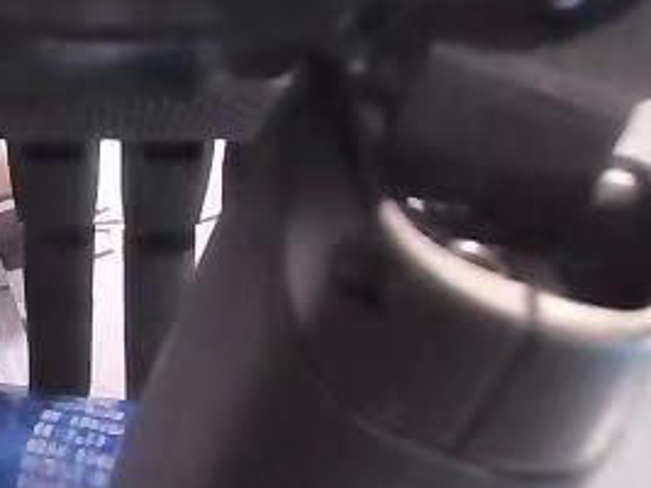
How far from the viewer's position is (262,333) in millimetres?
62

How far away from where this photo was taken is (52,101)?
6.7cm

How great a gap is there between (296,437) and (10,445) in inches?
3.17

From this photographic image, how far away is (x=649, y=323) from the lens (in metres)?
0.06

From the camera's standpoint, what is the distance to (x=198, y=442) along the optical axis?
6.9 centimetres

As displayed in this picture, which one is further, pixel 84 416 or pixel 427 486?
pixel 84 416

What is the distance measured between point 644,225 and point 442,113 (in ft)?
0.06

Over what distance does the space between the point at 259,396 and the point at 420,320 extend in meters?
0.02

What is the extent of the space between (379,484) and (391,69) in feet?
0.11

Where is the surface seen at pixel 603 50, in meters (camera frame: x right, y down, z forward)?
(0.020, -0.014, 0.061)

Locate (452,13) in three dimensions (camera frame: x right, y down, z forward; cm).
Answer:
(0.9, -1.7, 5.8)

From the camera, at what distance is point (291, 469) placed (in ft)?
0.21

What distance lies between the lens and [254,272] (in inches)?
2.49

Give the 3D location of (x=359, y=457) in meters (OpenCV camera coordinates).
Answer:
(0.003, 0.017, 0.062)

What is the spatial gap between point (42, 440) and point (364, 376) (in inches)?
3.31

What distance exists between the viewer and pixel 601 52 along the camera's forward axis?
0.06 m

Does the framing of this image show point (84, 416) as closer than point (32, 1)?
No

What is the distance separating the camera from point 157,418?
74mm

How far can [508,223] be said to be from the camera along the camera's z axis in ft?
0.21

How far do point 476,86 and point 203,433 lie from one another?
0.04m
